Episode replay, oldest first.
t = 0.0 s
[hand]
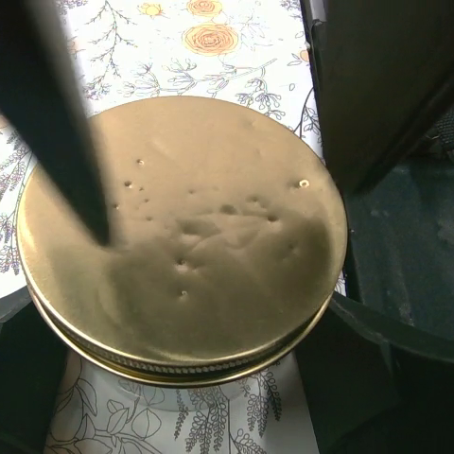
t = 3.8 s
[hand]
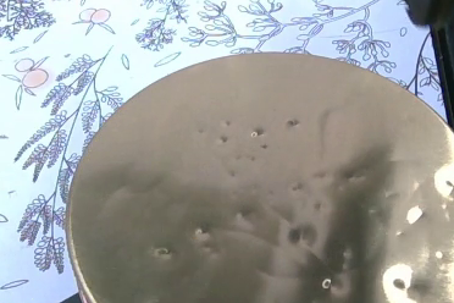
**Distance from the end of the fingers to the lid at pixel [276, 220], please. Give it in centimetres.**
6.0

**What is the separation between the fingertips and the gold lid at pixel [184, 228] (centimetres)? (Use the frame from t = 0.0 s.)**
6.1

